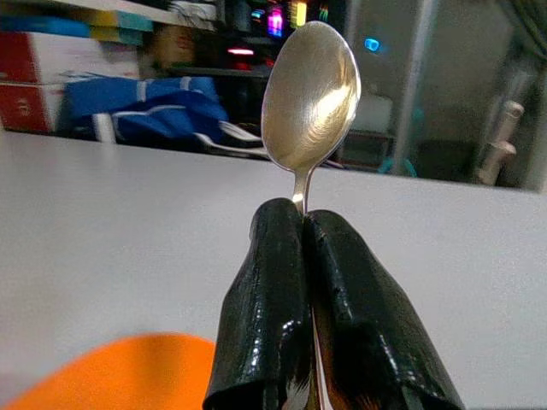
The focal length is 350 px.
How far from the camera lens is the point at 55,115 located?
2.617 ft

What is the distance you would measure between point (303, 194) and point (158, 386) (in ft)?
0.46

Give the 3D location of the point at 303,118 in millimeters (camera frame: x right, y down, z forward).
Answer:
(11, -29, 125)

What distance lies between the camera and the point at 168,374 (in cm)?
19.3

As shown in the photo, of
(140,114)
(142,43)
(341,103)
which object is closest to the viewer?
(341,103)

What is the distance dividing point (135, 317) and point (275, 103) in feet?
0.67

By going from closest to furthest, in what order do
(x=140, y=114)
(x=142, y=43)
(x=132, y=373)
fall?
(x=132, y=373)
(x=140, y=114)
(x=142, y=43)

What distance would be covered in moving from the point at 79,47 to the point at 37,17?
3.56 inches

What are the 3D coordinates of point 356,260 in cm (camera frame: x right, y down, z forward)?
(1.6, 1.2, 6.7)

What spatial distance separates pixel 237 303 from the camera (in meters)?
0.06

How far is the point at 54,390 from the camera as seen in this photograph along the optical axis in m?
0.18

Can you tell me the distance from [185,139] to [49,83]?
35.5 centimetres

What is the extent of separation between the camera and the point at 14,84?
2.553 ft

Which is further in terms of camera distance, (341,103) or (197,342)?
(197,342)

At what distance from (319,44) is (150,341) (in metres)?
0.19

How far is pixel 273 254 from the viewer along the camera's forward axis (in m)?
0.07

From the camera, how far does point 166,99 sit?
70.9cm

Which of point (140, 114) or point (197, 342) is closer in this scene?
point (197, 342)

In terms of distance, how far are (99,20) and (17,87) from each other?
0.24m

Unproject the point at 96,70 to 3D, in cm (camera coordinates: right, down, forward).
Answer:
(-44.0, -31.9, 86.4)

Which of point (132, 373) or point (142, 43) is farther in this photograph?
point (142, 43)

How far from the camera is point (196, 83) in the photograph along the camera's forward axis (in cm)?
74.0

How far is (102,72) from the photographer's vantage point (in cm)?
87.8
